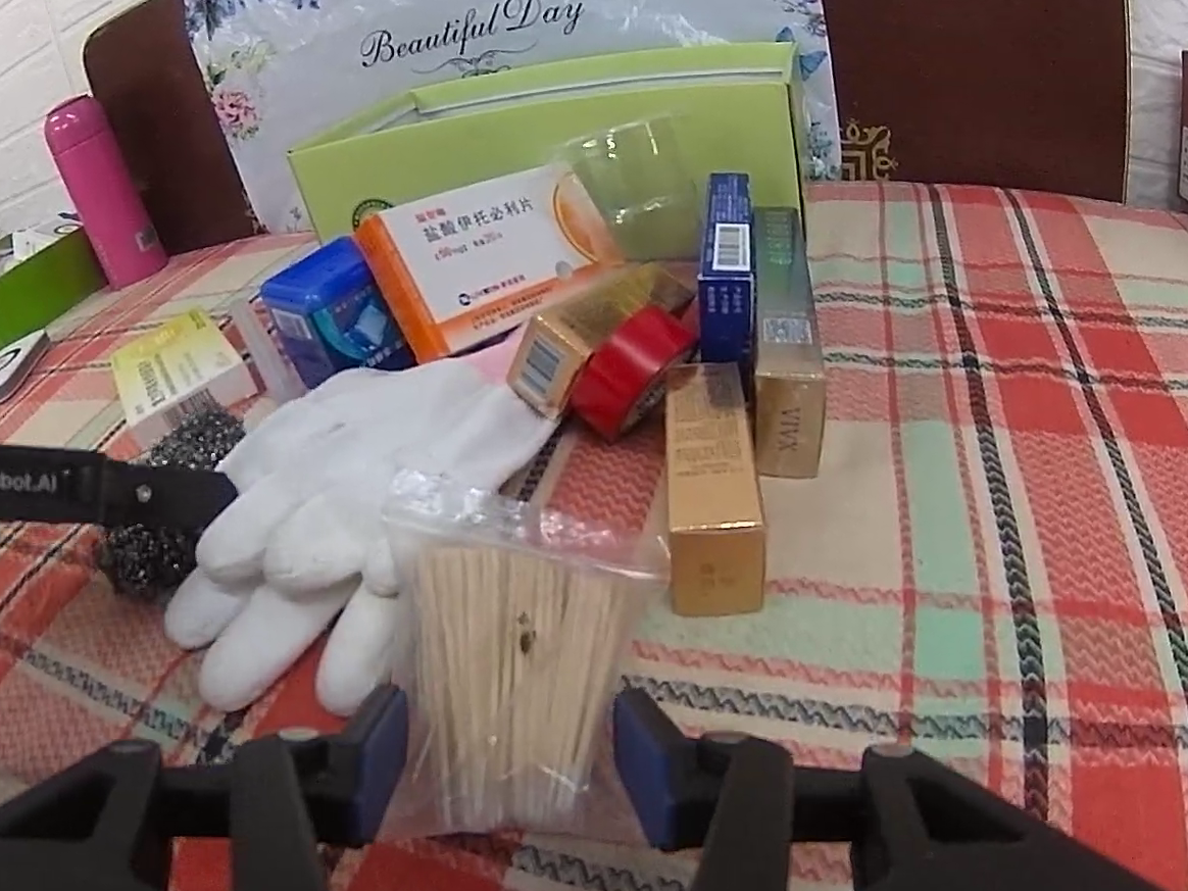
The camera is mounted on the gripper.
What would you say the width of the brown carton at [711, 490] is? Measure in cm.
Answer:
2.4 cm.
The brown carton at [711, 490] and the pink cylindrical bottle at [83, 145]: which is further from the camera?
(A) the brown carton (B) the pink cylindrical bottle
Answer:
B
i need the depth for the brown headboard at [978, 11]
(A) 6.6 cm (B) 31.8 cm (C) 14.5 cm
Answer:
B
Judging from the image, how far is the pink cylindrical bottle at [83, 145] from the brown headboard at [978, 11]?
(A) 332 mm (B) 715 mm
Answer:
B
